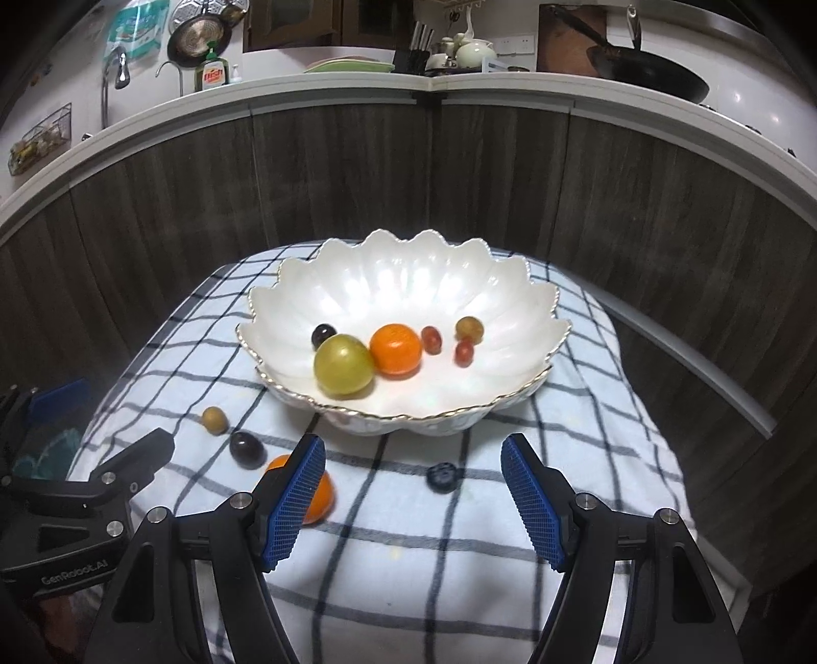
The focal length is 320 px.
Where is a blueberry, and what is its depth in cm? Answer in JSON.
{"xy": [443, 476], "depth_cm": 19.2}
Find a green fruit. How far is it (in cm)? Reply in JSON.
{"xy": [344, 362], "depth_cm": 22.6}
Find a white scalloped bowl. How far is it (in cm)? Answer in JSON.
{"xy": [418, 282], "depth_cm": 36.9}
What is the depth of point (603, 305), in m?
0.511
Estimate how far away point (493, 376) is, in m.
0.263
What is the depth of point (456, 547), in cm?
16.4
